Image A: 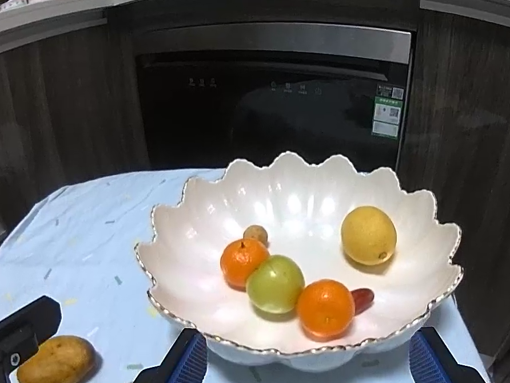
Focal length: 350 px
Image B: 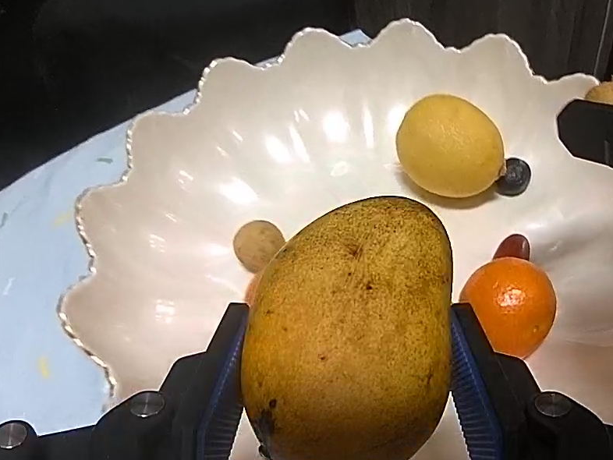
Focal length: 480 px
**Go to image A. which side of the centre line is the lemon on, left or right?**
right

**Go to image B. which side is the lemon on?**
right

